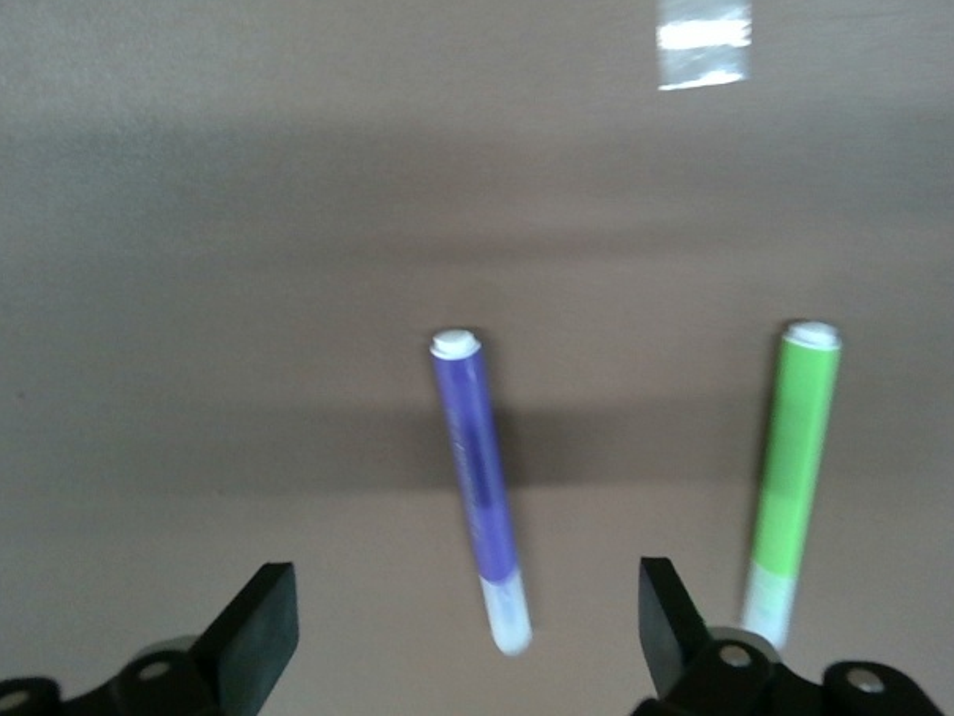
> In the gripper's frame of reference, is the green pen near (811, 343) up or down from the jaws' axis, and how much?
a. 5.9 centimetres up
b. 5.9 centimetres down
a
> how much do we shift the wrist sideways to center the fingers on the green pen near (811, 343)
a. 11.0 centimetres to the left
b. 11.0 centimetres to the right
b
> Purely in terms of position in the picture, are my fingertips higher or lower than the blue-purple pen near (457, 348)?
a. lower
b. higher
a
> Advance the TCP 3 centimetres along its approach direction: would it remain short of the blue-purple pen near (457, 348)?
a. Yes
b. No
a
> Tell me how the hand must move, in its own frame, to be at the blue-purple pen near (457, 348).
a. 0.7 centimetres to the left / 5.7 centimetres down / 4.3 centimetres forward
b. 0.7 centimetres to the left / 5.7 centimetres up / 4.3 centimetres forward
b
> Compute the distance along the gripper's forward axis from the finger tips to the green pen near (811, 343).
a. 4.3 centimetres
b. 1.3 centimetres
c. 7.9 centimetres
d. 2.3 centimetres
a
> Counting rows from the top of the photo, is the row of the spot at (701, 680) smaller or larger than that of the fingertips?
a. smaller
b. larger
b
